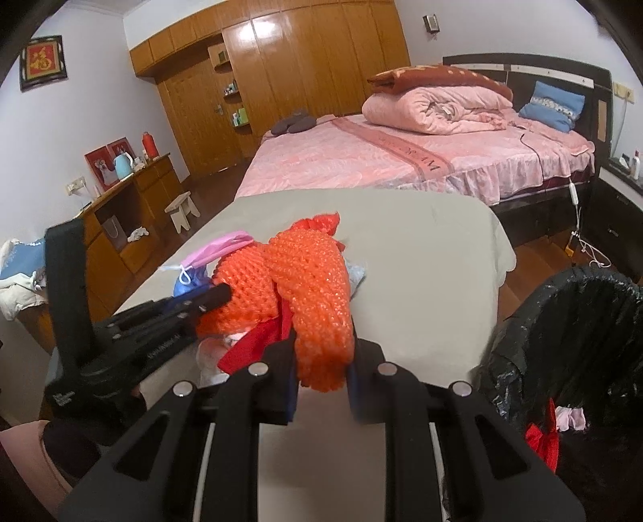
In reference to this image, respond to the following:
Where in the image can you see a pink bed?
(402, 161)

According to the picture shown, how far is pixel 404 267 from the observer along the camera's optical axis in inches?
11.01

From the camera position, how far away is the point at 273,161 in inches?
39.98

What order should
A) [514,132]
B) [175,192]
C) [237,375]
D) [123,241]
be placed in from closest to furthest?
[237,375]
[514,132]
[123,241]
[175,192]

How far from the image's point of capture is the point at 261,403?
6.7cm

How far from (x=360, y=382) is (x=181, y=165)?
416.6 centimetres

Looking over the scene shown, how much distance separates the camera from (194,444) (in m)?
0.051

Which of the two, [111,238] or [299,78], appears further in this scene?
[299,78]

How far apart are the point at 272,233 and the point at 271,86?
2.996m

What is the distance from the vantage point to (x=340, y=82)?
251.0 cm

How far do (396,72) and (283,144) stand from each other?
0.776 meters

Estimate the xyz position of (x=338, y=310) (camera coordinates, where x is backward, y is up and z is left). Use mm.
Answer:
(-106, -21, -7)

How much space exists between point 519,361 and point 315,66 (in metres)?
3.355

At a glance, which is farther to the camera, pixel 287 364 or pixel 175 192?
pixel 175 192

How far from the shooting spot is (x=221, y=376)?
0.179 metres

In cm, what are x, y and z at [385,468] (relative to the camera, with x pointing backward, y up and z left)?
(-12.6, -14.7, -4.5)

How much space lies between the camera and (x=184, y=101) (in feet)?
8.735

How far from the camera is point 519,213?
2.510 ft

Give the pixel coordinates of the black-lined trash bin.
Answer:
[571,341]
